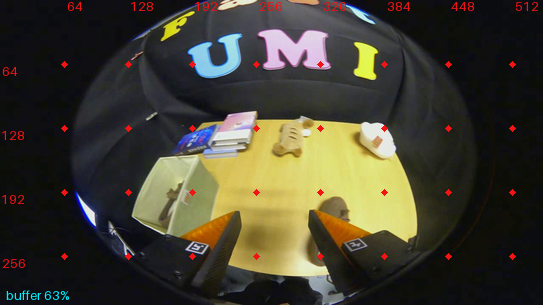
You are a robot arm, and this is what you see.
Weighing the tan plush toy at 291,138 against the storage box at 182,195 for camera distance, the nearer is the storage box.
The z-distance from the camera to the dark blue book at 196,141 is 0.613 m.
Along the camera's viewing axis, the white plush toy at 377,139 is 0.433 m out.
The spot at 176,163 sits 0.401 m from the camera.
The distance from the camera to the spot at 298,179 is 0.475 m.
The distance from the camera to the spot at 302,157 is 0.550 m.
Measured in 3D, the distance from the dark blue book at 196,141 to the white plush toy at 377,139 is 0.810 m.
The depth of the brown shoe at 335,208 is 0.321 m.
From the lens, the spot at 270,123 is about 0.778 m away.
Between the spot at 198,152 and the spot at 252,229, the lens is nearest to the spot at 252,229.
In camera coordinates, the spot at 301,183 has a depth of 0.460 m.
